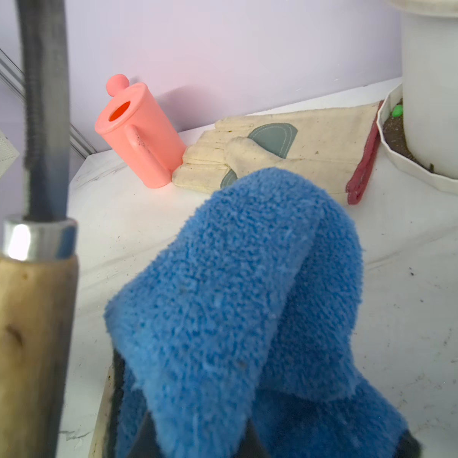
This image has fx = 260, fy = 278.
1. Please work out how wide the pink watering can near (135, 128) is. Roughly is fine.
3 in
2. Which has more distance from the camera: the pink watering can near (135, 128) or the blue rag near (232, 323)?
the pink watering can
